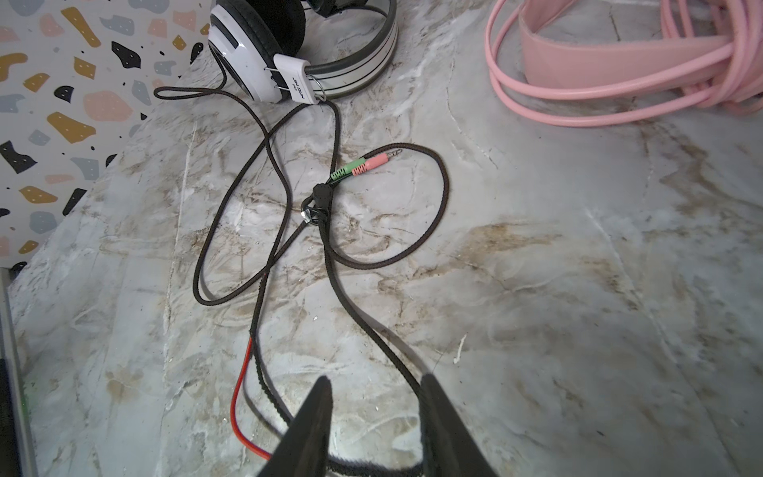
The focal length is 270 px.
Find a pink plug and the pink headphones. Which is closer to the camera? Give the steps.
Pink plug: at (380, 159), depth: about 24.2 cm
Pink headphones: at (637, 63), depth: about 15.5 cm
Compare the depths: 15.5 < 24.2
Closer to the camera: pink headphones
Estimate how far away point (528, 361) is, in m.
0.15
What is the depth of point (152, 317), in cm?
28.0
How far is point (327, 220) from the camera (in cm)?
23.9
